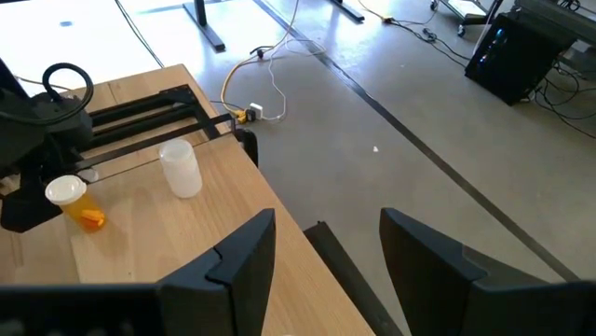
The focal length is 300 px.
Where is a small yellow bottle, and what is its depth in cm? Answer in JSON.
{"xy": [67, 194], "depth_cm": 25.2}
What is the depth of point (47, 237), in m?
0.424
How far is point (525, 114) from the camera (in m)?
2.229
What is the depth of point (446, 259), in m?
0.068
